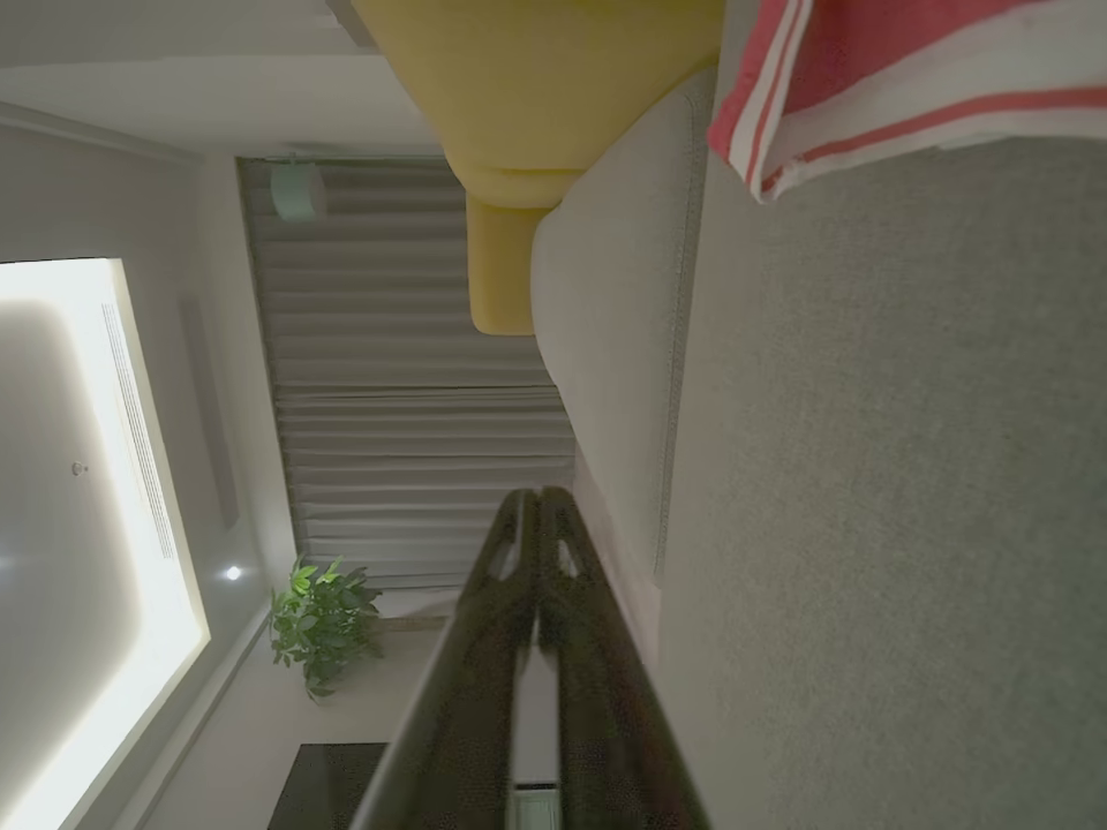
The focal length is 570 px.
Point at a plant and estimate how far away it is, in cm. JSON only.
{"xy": [324, 612], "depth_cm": 331.7}
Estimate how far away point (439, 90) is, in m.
0.73
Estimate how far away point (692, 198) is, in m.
0.51
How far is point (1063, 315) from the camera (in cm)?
11.9
